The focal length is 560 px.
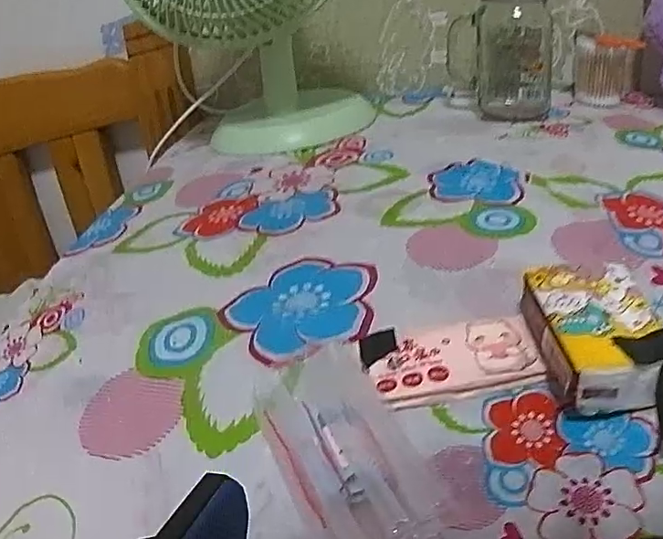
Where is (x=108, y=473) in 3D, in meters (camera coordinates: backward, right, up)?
(-0.216, -0.099, -0.082)

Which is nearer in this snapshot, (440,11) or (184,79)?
(440,11)

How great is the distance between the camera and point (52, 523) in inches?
7.71

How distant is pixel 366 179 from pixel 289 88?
0.183 m

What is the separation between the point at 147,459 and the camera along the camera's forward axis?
0.719 ft

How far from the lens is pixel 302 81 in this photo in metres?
0.672

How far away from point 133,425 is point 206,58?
1.782 ft

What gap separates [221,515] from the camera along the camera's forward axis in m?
0.101

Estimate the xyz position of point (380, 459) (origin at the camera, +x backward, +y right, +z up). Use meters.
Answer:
(-0.171, 0.014, -0.060)

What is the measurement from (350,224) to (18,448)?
242 mm

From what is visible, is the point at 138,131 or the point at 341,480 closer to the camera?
the point at 341,480

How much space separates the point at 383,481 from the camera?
164mm

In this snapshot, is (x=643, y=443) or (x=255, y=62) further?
(x=255, y=62)

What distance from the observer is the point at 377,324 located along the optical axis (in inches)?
10.65

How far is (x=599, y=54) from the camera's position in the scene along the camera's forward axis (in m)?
0.518

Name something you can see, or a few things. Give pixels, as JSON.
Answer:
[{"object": "clear plastic sleeve", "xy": [352, 458]}]

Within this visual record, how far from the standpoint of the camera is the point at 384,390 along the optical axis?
22.3 centimetres

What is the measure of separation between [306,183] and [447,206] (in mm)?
126
